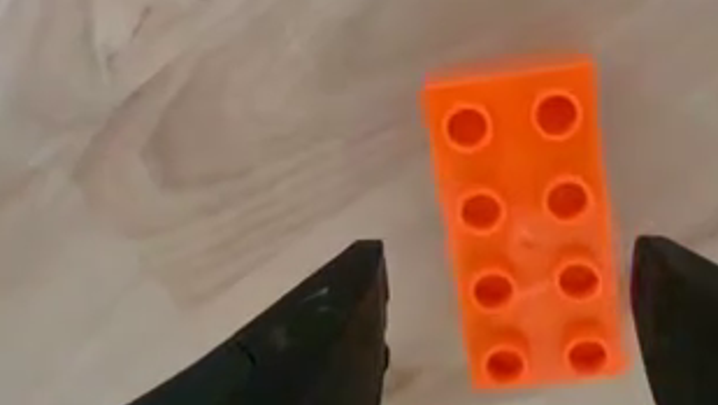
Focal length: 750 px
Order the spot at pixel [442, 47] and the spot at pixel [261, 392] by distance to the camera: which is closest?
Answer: the spot at pixel [261, 392]
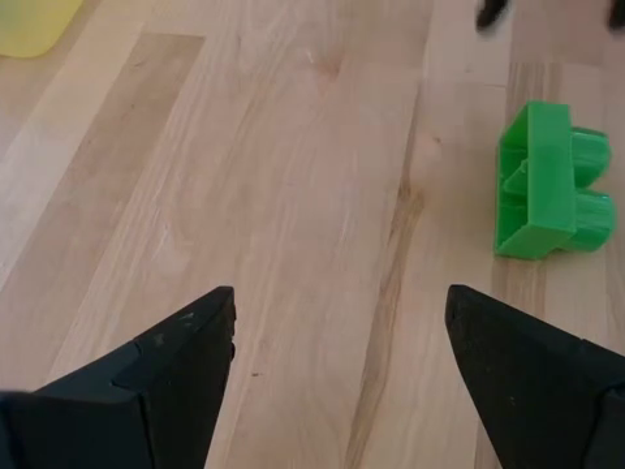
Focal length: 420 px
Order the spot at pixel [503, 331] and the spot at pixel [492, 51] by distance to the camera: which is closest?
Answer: the spot at pixel [503, 331]
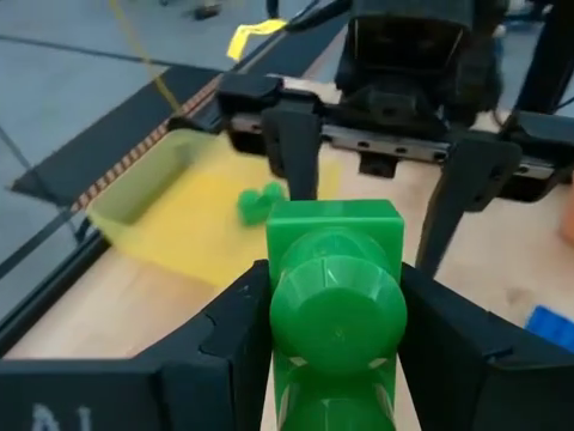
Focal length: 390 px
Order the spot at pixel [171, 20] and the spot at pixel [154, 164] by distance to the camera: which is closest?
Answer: the spot at pixel [154, 164]
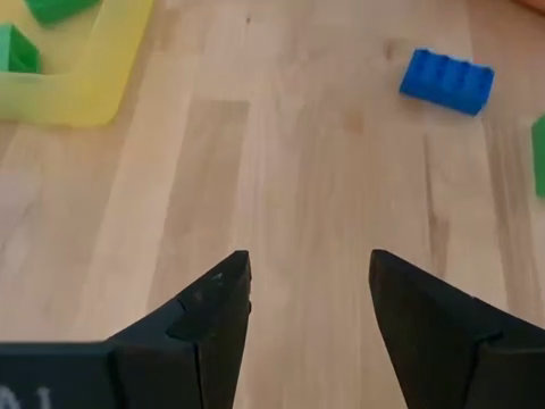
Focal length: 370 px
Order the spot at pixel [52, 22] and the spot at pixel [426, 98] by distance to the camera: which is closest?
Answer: the spot at pixel [426, 98]
